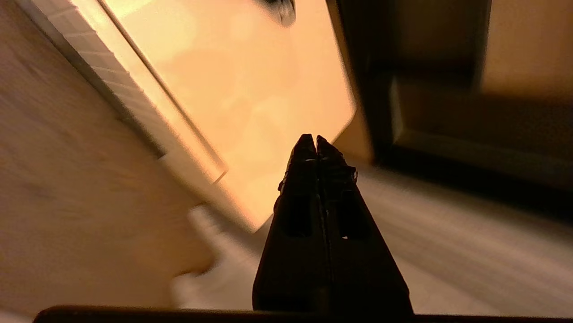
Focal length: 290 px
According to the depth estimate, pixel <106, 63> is 300mm from the camera.
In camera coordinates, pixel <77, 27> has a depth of 278mm.
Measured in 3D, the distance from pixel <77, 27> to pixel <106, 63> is 38mm.
